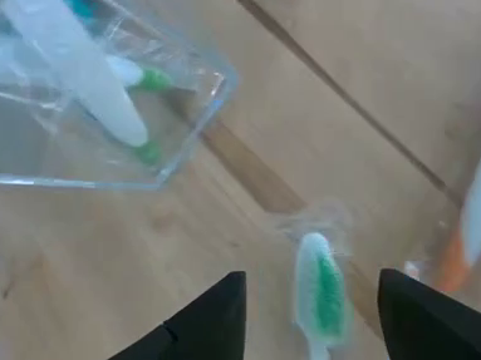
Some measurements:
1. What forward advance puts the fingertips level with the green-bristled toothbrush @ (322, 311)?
1.6cm forward.
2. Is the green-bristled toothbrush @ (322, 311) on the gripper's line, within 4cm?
yes
